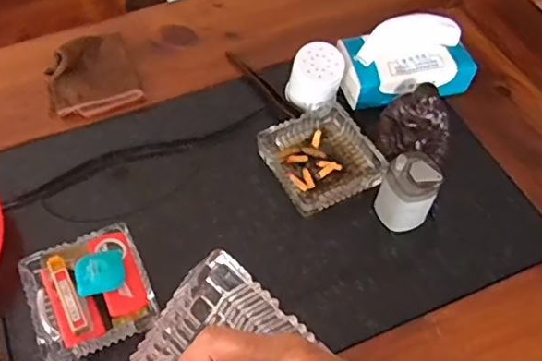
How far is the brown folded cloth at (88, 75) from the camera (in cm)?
75.7
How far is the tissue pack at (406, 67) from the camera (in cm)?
71.7
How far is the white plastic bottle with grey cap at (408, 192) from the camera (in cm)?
62.1
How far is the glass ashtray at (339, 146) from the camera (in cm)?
68.5
